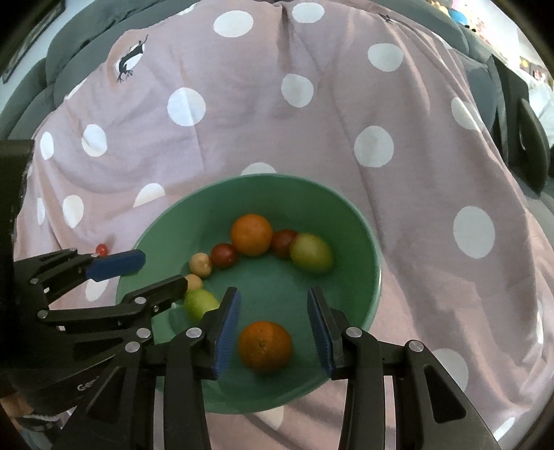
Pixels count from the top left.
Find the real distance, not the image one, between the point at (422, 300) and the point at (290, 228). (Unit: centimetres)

Roughly 17 cm in a straight line.

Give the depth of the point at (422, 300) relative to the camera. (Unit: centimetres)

Roughly 19 cm.

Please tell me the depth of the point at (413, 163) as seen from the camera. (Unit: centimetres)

It's roughly 24 cm from the lens.

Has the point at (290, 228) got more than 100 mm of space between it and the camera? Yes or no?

Yes

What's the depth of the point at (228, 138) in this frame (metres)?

Estimated at 0.33 m.

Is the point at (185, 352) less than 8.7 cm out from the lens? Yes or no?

Yes

